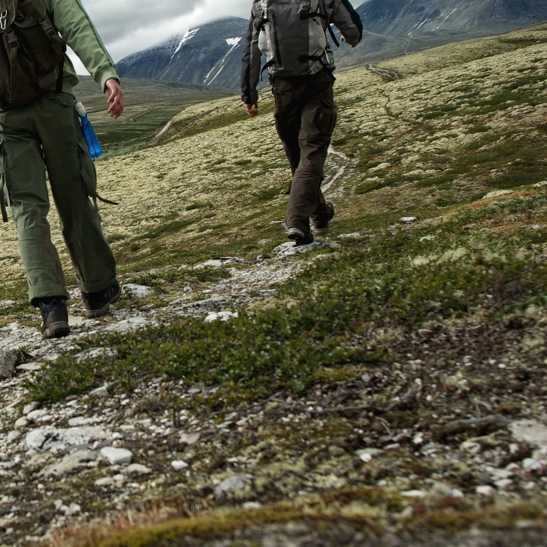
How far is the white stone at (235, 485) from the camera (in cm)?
376.8
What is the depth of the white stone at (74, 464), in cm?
442.6
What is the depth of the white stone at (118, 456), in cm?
441.4
